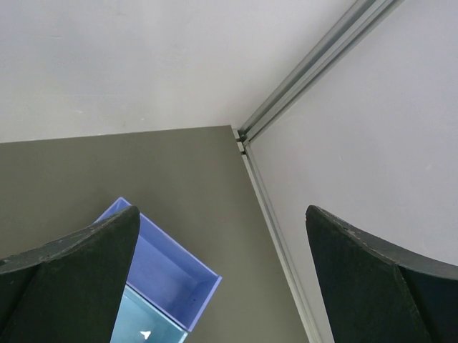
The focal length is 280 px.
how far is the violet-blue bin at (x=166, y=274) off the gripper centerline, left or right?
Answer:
Left 3.4 inches.
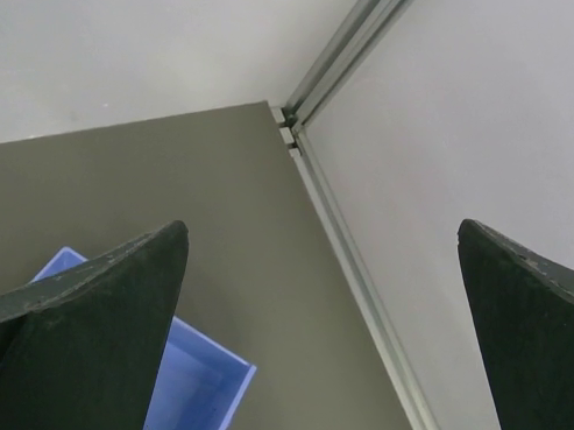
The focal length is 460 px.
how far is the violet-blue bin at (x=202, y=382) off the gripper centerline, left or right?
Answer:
Left 4.3 inches.
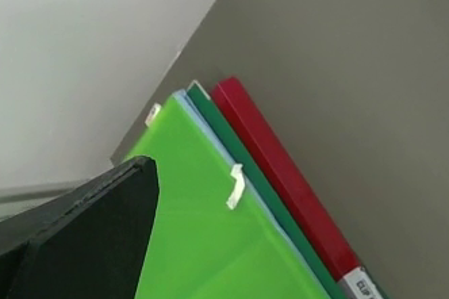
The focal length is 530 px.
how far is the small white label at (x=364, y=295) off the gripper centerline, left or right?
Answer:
Right 1.9 inches.
